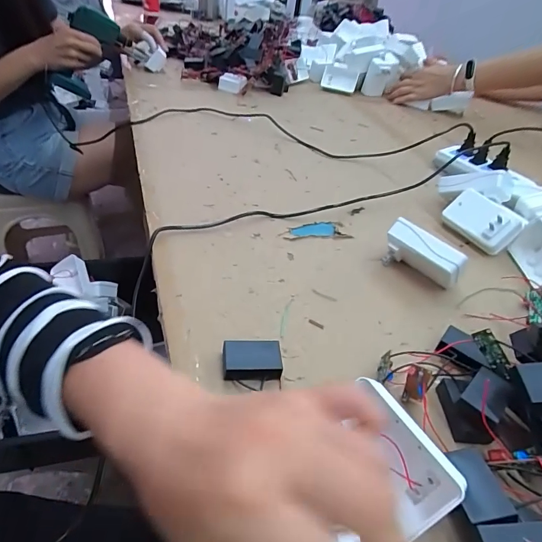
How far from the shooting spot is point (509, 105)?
978mm

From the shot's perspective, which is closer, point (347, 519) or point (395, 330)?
point (347, 519)

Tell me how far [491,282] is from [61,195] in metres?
1.014

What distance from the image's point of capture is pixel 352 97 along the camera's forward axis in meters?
0.993

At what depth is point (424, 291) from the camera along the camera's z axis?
44.8 centimetres

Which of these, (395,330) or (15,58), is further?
(15,58)

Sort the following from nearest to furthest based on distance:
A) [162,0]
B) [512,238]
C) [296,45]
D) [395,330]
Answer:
[395,330] < [512,238] < [296,45] < [162,0]

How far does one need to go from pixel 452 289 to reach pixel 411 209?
0.573ft

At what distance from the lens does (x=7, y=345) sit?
0.237m

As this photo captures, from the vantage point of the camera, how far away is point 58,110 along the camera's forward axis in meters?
0.989

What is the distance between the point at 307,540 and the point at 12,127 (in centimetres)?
106.4

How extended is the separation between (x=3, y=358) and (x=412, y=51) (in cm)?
117.2

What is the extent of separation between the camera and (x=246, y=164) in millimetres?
629

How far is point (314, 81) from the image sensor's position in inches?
42.84

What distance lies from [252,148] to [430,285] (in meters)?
0.390

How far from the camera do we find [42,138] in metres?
0.909

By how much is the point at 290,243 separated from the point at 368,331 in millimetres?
152

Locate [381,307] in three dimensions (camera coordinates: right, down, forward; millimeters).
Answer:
(118, 39, 409)

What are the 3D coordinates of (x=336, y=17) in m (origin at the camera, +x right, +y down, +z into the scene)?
(0.262, -1.020, 1.533)

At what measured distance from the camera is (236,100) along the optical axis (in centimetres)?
86.6

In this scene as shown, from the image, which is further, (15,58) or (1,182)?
(1,182)

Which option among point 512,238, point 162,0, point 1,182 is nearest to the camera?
point 512,238

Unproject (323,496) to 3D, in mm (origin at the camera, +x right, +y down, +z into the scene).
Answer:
(18, 79, 133)
